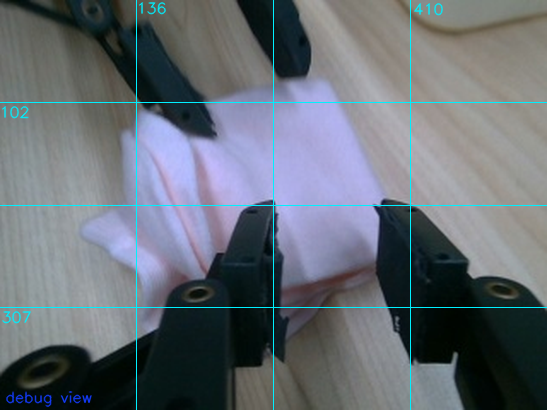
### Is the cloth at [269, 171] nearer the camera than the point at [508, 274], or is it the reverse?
The cloth at [269, 171].

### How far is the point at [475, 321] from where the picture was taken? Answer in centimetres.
Roughly 5.9 centimeters.

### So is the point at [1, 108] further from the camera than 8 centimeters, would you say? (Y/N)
Y.

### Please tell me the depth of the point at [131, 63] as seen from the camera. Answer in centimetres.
Roughly 11.9 centimeters.

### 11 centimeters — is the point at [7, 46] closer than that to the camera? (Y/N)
N.

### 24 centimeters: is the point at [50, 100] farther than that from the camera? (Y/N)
N.

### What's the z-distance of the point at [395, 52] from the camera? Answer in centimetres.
Roughly 18.5 centimeters.

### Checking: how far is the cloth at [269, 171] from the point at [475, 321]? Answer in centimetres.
Roughly 7.1 centimeters.

